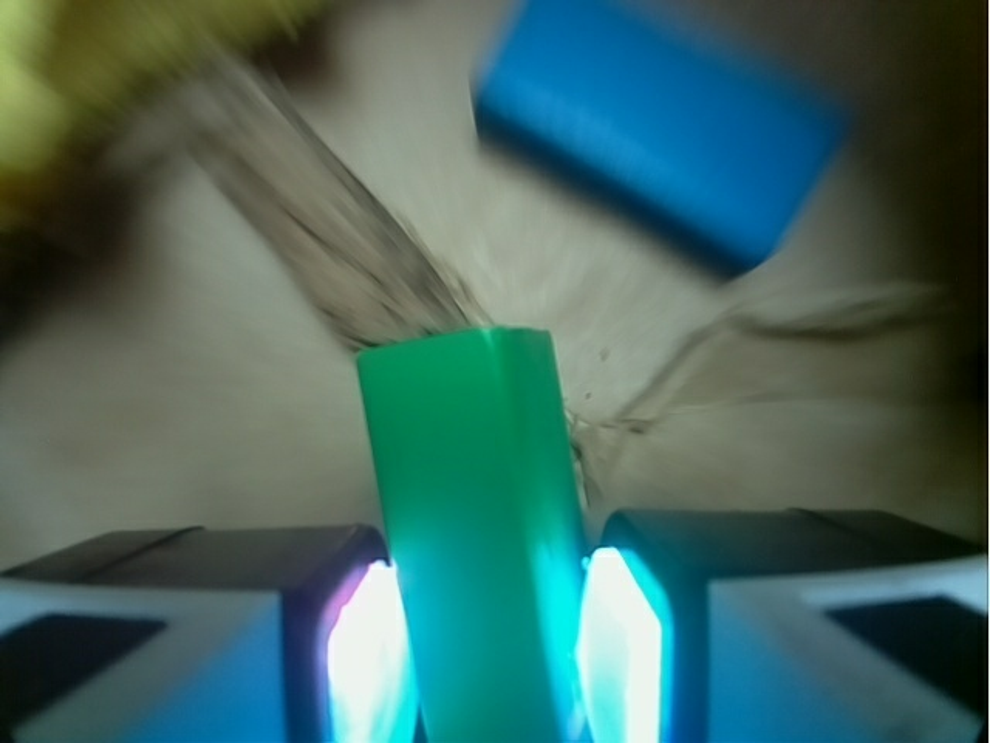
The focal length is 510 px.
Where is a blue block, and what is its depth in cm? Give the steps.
Location: (658, 124)
Opposite edges: (506, 32), (802, 203)
Size in pixels = sqrt((802 - 506)^2 + (203 - 32)^2) = 342 px
Actual size ≈ 6.1 cm
Distance = focal length * actual size / size in pixels = 510 * 6.1 / 342 = 9.1 cm
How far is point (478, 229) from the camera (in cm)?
10.1
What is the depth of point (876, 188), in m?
0.10
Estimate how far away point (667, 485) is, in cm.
10.1
